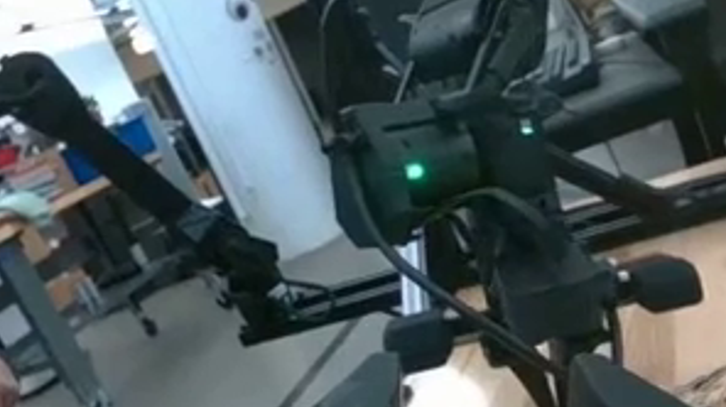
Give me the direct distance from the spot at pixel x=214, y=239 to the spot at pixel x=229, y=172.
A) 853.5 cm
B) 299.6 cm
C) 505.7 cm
B
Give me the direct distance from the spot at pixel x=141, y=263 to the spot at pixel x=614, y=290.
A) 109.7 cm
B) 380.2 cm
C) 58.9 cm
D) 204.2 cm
B
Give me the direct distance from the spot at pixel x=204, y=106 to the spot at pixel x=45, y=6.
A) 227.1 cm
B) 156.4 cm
B
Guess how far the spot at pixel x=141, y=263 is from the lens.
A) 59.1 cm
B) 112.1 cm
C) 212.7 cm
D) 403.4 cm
D
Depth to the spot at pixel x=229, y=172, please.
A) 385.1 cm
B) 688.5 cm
A
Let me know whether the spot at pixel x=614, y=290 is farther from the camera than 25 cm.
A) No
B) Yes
B
